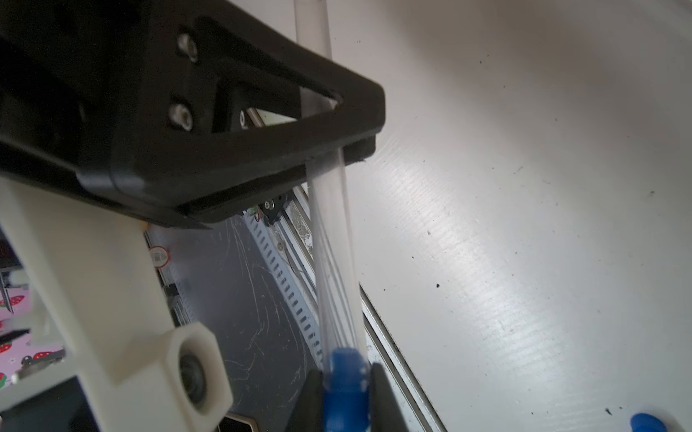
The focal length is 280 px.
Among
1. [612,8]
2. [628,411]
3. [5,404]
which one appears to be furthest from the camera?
[628,411]

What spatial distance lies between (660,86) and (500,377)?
20.1 cm

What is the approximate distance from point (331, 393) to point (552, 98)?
20.2cm

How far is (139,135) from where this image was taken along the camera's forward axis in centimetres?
6.7

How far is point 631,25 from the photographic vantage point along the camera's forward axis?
15.6 centimetres

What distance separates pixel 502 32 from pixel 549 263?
0.481 ft

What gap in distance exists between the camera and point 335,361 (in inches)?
3.32

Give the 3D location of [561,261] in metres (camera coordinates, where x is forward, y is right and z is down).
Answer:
(0.189, 0.142, 0.028)

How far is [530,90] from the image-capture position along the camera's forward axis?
0.186m

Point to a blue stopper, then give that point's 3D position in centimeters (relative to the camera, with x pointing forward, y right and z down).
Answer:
(345,404), at (7.9, 0.0, 5.0)

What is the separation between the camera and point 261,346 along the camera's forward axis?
1.475 feet

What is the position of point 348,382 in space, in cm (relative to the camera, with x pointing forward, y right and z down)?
(8.2, 0.1, 4.6)

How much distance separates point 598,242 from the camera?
17.6cm

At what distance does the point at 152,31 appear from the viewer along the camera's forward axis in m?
0.070

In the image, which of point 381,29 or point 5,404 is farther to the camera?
point 381,29

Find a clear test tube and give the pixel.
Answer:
(335, 260)

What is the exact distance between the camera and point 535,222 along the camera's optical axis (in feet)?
0.639

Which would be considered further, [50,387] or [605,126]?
[605,126]
